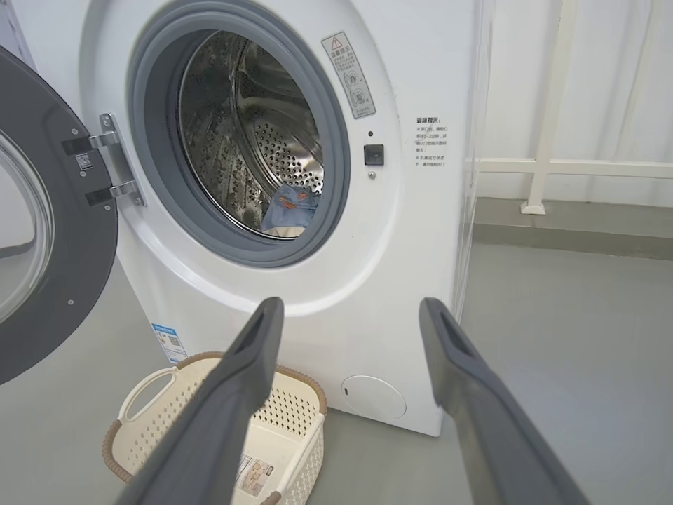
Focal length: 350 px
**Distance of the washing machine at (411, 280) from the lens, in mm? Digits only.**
404

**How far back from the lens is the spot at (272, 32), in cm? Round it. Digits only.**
34

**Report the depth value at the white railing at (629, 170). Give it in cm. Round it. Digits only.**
93

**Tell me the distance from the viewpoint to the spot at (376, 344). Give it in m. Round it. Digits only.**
0.48

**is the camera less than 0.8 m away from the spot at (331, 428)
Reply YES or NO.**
YES

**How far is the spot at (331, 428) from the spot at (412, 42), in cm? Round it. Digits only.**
57

